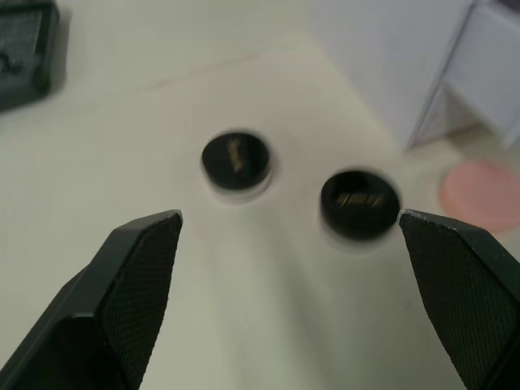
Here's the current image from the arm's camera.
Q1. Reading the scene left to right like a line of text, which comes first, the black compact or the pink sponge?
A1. The black compact.

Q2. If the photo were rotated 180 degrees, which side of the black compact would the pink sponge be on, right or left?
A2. Left.

